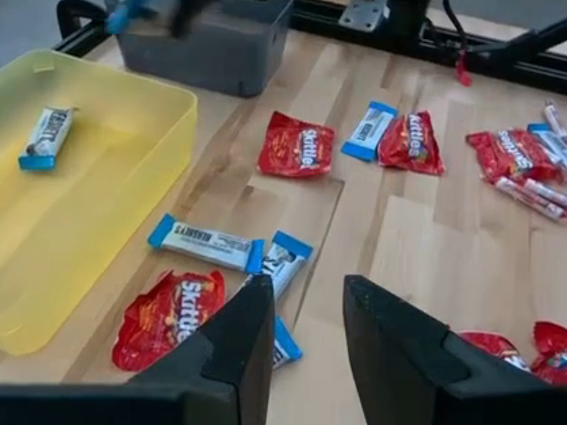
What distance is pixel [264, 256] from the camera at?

35.4 cm.

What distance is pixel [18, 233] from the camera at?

35.4 cm.

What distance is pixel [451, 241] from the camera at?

39.4 cm.

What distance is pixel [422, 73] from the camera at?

58.9 cm.

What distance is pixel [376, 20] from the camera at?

61.7 cm.

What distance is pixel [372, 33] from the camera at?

61.3 cm.

